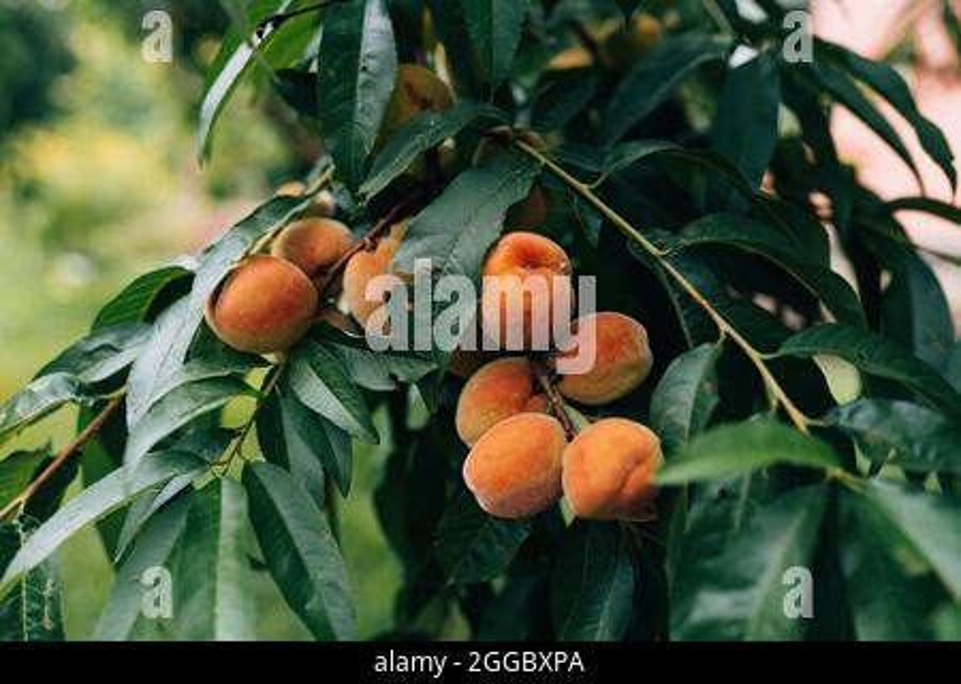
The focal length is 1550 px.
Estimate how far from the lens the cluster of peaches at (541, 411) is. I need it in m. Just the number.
0.858
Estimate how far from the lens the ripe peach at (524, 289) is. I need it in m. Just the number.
0.828
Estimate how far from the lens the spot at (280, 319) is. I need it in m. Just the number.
0.877
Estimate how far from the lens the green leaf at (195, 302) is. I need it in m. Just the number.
0.850
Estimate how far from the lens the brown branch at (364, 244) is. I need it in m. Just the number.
0.926
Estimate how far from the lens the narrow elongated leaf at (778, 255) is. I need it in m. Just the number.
0.854
